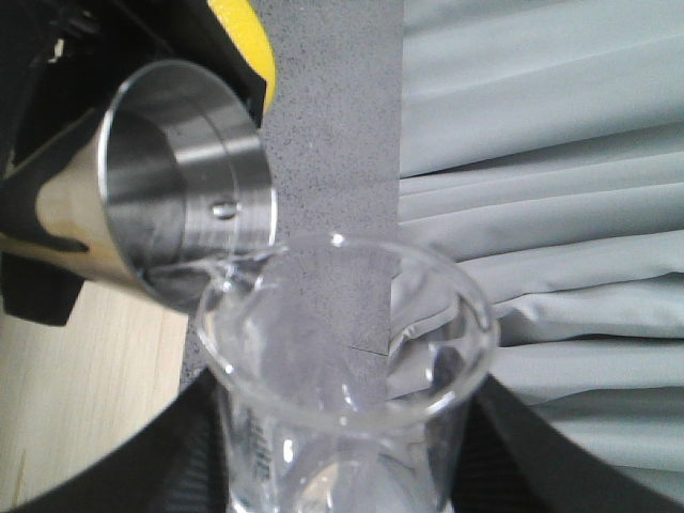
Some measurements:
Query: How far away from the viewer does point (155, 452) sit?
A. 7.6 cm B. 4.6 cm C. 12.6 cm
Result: A
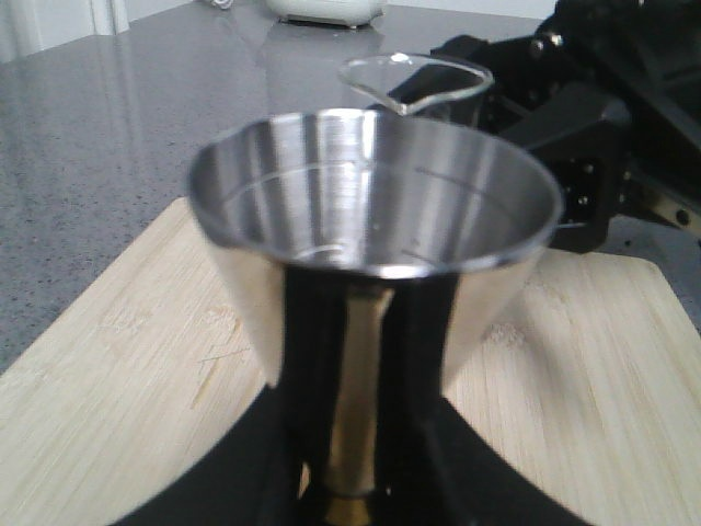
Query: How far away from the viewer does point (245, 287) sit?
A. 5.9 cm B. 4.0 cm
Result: A
